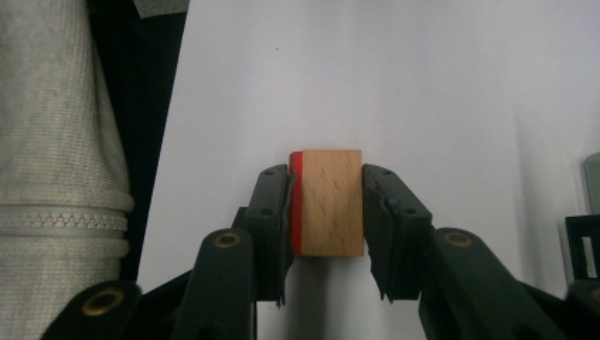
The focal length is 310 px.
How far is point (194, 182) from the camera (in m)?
0.121
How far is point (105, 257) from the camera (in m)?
0.129
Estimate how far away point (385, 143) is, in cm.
12.1
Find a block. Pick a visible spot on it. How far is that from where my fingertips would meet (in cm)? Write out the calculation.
Where the fingertips would meet: at (323, 187), depth ≈ 11.2 cm
Block: at (326, 208), depth ≈ 8.6 cm
Ahead = object depth - fingertip depth = 8.6 - 11.2 = -2.6 cm
Right of the fingertips ≈ -0.1 cm
Down from the fingertips ≈ 0.4 cm
Distance = sqrt(ahead^2 + right^2 + down^2) = sqrt((-2.6)^2 + (-0.1)^2 + 0.4^2) = 2.6 cm
